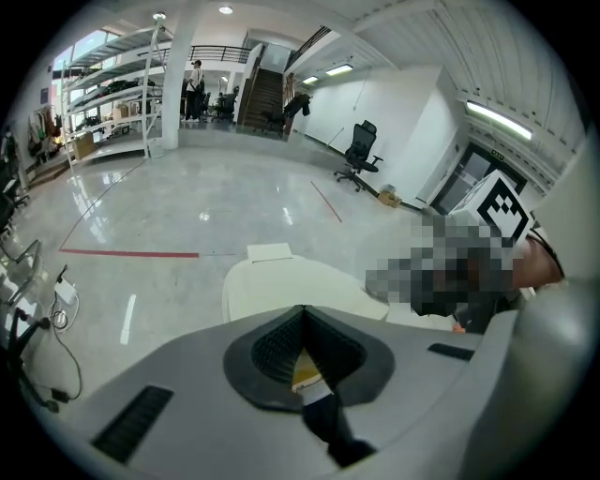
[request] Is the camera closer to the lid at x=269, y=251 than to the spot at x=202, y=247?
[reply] Yes.
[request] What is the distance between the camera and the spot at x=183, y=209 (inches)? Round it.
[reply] 33
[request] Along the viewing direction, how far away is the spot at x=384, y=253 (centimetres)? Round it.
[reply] 119
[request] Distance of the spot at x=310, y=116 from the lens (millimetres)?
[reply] 4506
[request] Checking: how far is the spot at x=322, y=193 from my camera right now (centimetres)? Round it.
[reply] 170
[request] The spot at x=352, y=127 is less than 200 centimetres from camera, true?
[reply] No.
